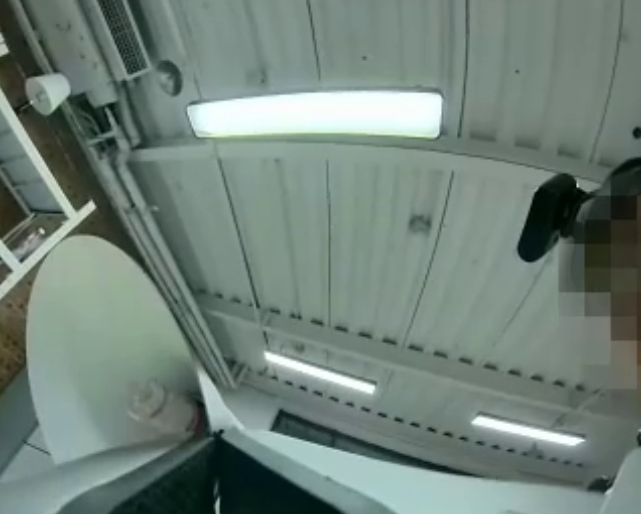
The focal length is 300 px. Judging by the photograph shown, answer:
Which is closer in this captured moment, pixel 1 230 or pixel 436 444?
pixel 1 230

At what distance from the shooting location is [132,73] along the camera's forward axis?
1428 mm

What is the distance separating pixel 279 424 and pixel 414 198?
3.832 m

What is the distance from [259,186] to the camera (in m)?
2.150

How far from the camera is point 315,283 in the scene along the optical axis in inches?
105.31

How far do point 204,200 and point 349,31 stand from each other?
1.631 meters

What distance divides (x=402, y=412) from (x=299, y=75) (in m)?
3.817

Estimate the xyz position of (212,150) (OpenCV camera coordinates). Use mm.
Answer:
(-634, -684, 1780)

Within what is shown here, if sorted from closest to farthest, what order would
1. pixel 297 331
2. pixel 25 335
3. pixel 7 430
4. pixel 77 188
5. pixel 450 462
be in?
pixel 7 430 < pixel 25 335 < pixel 77 188 < pixel 297 331 < pixel 450 462

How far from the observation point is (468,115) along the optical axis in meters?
1.511

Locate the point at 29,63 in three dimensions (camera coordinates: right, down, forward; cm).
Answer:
(-179.0, -142.4, 125.2)

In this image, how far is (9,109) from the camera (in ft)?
2.717

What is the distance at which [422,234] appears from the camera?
2.046 meters

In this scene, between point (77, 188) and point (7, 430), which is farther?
point (77, 188)

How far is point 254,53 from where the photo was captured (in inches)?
60.10

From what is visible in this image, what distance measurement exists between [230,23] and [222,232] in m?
1.646

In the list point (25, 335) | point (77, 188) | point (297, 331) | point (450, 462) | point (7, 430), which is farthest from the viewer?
point (450, 462)

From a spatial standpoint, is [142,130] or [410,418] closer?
[142,130]

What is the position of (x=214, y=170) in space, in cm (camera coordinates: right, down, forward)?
(-74.9, -66.2, 214.0)

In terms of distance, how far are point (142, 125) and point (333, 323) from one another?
243.2 centimetres

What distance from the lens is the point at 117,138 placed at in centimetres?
170.6

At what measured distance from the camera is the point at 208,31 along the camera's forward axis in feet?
4.804

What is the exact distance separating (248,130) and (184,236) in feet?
5.674
